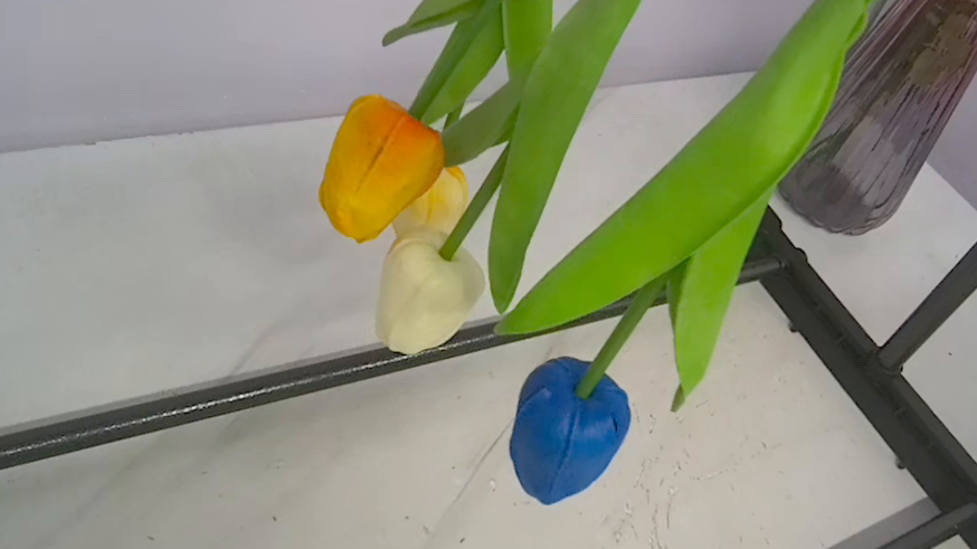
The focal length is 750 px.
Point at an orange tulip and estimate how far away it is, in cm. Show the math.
Position in the image: (389, 150)
Opposite edges: (335, 227), (412, 117)
Size in pixels = √((412 - 335)² + (227 - 117)²) = 134 px
True size ≈ 3.9 cm
Distance = focal length × true size / size in pixels = 750 × 3.9 / 134 = 21.8 cm
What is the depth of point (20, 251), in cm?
38.8
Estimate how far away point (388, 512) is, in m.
0.354
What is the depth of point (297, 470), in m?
0.356
